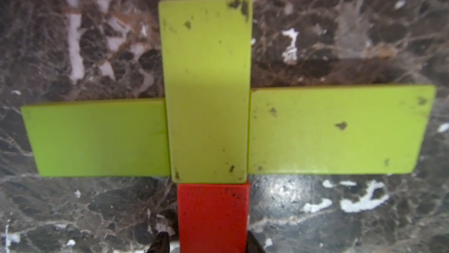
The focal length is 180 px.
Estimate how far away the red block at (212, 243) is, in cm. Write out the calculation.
True size: about 2.8 cm
Edge pixels: (180, 244), (245, 242)
Size in pixels = sqrt((245 - 180)^2 + (244 - 242)^2) = 65 px
Depth = focal length * true size / size in pixels = 180 * 2.8 / 65 = 7.8 cm
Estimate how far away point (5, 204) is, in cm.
10.0
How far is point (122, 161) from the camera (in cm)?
7.4
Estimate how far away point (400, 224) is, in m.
0.09
